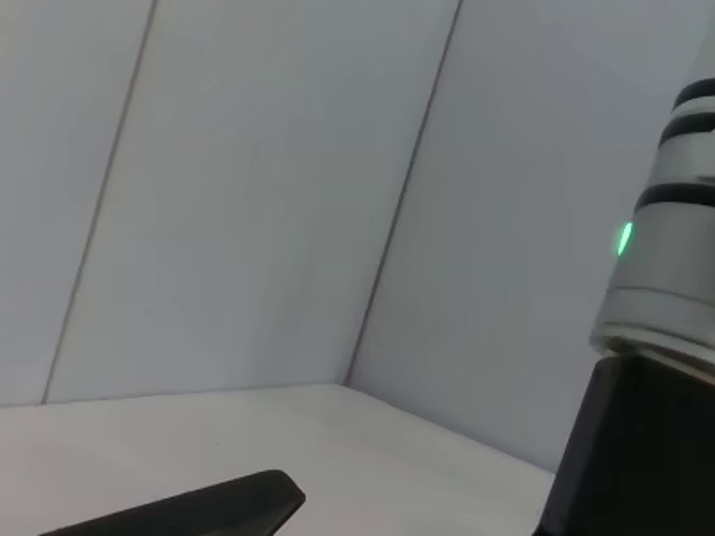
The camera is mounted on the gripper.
- the spot at pixel (211, 129) depth from viewpoint: 708 mm
- the spot at pixel (18, 56) depth from viewpoint: 554 mm
- the spot at pixel (540, 199) depth from viewpoint: 897 mm
- the spot at pixel (442, 27) depth from viewpoint: 899 mm
- the spot at pixel (401, 172) depth from viewpoint: 937 mm
- the spot at pixel (622, 65) depth from viewpoint: 859 mm
- the spot at pixel (656, 50) distance to camera: 847 mm
